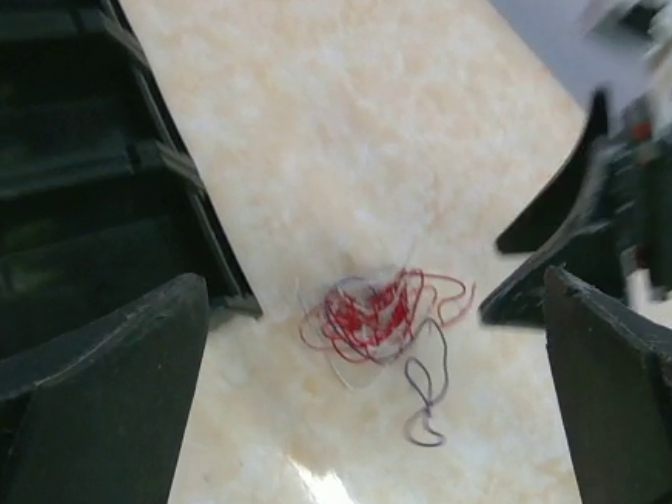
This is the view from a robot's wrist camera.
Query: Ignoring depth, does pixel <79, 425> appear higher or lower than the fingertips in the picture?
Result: Lower
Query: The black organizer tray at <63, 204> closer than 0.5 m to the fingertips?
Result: Yes
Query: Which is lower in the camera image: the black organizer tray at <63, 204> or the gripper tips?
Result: The gripper tips
